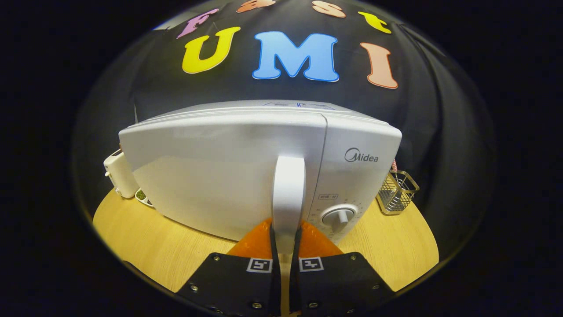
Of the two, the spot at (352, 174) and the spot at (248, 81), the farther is the spot at (248, 81).
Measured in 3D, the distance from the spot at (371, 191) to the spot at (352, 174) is 36 mm.
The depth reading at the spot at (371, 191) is 120 mm.
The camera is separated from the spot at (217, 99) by 504 mm.
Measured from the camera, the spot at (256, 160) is 108 mm away.
